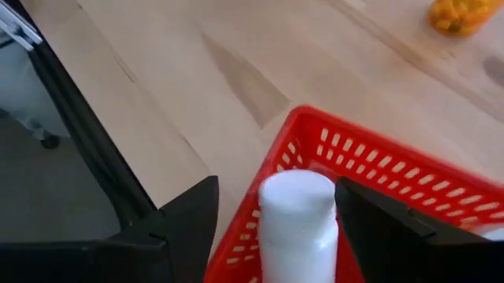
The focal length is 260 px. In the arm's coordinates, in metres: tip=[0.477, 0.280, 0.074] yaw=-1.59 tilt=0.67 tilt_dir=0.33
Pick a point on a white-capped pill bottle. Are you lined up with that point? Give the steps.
White-capped pill bottle: pixel (298, 206)
Going straight down, the gripper lands at: (284, 187)
Offset right in the picture ≈ 0.006 m
Offset up in the picture ≈ -0.009 m
Picture right, in the arm's axes = (cos(yaw), sin(yaw)) = (cos(-1.59), sin(-1.59)) = (-0.019, -1.000)
Picture up, in the arm's axes = (-sin(yaw), cos(yaw)) = (1.000, -0.019)
Move = offset right × picture right + offset up × picture up = 0.006 × (-0.019, -1.000) + (-0.009) × (1.000, -0.019) = (-0.009, -0.006) m
Goal = tip + move = (0.477, 0.280) + (-0.009, -0.006) = (0.468, 0.274) m
Distance to move = √((-0.009)² + (-0.006)²) = 0.011 m
Lined up (within 0.02 m)? 0.011 < 0.02, so yes
